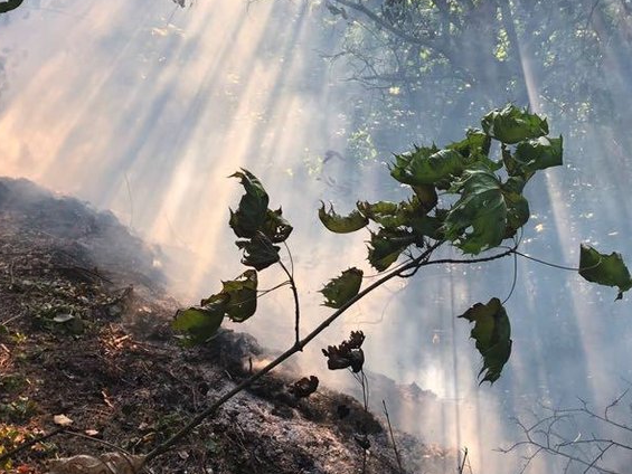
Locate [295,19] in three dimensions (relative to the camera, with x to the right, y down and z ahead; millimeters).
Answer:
(-498, -5445, 18416)

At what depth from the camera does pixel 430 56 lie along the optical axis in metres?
11.3

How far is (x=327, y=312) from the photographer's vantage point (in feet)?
39.9

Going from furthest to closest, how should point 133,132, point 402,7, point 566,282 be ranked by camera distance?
point 133,132 > point 566,282 > point 402,7

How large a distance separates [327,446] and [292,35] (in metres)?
16.1

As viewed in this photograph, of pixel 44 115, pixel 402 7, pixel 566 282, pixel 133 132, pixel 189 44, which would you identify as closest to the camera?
pixel 402 7

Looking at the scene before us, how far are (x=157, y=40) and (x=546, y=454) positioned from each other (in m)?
15.9

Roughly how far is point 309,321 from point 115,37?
11.5 m

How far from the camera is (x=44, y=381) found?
332cm

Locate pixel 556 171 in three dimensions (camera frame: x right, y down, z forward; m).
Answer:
(4.10, -1.12, 12.51)

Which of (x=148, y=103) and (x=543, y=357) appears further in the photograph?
(x=148, y=103)

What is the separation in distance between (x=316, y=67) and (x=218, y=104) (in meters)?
4.03

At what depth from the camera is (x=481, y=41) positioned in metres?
9.17

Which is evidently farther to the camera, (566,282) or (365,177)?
(365,177)

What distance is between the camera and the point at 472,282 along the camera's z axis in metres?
13.2

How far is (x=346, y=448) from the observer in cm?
365

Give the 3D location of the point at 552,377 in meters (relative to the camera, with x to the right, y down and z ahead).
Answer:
(3.51, 2.08, 11.02)

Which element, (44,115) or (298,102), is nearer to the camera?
(44,115)

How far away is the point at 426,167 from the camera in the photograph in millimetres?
998

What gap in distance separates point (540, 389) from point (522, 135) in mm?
10590

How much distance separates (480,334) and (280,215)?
1.16 feet

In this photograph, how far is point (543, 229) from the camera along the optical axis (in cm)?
1319

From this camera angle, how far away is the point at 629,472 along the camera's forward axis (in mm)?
8455
